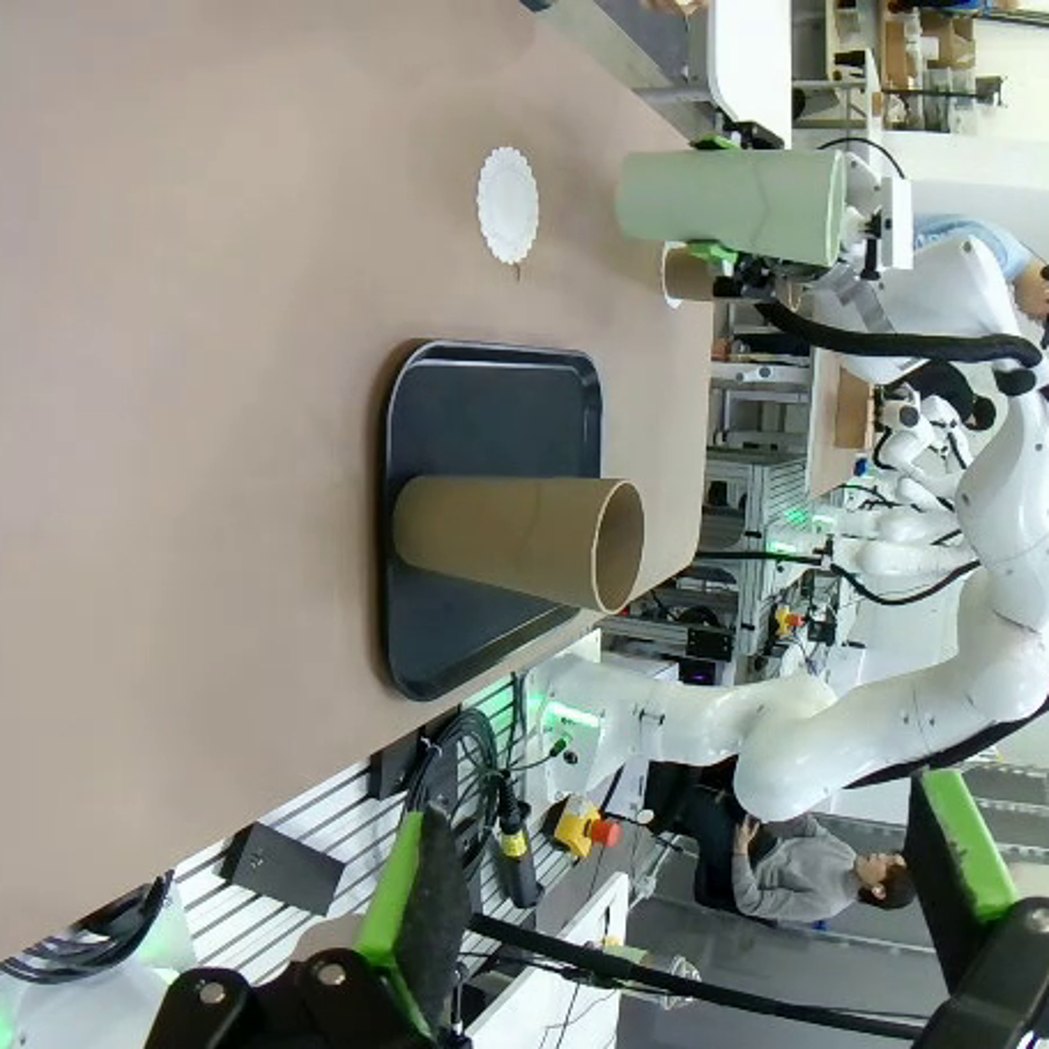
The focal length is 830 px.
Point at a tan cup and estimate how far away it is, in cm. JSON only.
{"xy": [548, 539], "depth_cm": 50.1}
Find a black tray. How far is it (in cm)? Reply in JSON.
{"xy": [472, 408], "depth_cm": 63.1}
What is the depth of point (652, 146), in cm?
88.4
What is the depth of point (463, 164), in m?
0.567
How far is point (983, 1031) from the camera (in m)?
0.078
